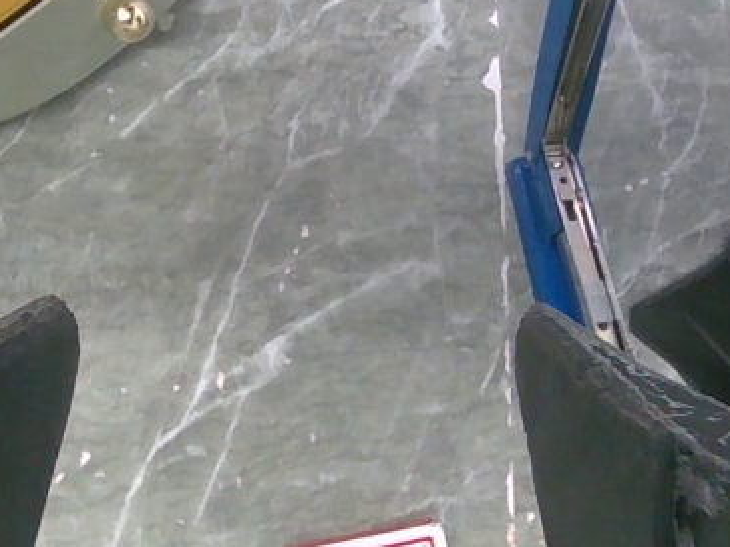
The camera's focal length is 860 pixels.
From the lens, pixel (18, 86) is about 362 mm away.
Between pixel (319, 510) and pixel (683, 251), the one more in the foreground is pixel (319, 510).
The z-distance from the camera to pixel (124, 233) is 405 mm.
